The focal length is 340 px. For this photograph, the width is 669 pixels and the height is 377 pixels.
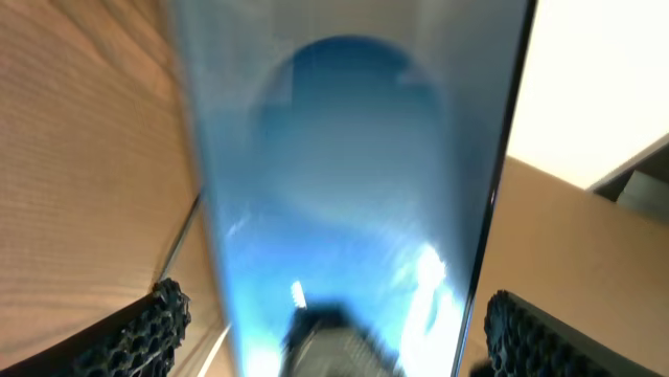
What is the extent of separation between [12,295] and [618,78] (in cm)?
65.9

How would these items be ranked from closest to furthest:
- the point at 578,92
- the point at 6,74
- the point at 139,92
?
1. the point at 6,74
2. the point at 139,92
3. the point at 578,92

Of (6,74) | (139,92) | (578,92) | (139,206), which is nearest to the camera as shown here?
(6,74)

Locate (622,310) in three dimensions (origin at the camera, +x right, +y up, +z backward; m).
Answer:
(0.550, -0.234, -0.648)

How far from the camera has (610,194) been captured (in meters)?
0.71

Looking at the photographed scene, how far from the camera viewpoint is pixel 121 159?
9.17 inches

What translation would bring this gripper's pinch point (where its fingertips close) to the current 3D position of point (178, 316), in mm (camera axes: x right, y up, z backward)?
(-44, -3, -1)

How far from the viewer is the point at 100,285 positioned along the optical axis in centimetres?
27.6

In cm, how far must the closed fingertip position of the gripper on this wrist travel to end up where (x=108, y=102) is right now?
19.9

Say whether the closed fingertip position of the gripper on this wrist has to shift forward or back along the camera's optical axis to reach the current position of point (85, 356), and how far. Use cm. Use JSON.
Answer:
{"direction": "back", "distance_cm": 3.4}

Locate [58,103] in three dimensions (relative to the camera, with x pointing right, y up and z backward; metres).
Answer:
(-0.155, 0.047, -0.186)

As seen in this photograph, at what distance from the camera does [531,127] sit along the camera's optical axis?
2.164 feet

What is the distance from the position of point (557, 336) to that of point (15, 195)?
0.26 metres

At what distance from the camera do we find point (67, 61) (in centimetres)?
17.9

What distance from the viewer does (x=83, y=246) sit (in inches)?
9.63

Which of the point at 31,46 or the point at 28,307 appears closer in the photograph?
the point at 31,46

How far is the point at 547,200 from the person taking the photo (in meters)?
0.76

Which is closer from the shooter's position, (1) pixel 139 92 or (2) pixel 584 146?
(1) pixel 139 92

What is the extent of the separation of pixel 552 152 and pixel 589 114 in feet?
0.56

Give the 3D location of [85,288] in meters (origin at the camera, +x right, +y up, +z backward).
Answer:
(-0.198, -0.078, -0.264)

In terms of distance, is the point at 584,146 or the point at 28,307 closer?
the point at 28,307

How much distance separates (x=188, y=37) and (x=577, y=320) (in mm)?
813

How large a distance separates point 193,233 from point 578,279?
742 millimetres

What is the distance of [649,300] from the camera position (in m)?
0.64

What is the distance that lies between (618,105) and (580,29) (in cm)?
14.8

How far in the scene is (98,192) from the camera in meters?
0.23

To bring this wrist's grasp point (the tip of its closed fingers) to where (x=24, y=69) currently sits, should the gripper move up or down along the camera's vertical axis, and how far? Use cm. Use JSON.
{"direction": "up", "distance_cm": 9.3}
